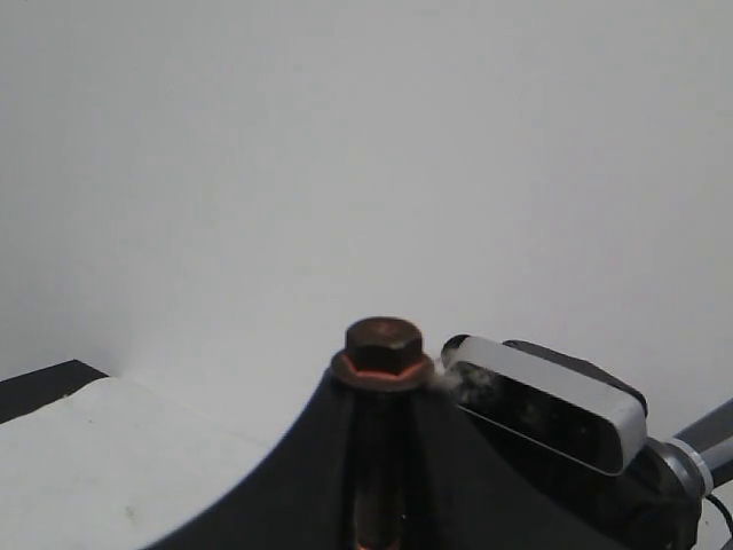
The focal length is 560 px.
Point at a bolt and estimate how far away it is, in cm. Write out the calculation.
Location: (383, 344)
Opposite edges: (346, 346), (422, 346)
Apparent span = 422 - 346 = 76 px
Real span ≈ 1.5 cm
Distance = focal length · real span / apparent span = 560 · 1.5 / 76 = 11.1 cm
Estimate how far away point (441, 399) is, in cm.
10.0
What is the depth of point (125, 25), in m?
0.738
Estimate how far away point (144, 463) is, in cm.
64.7
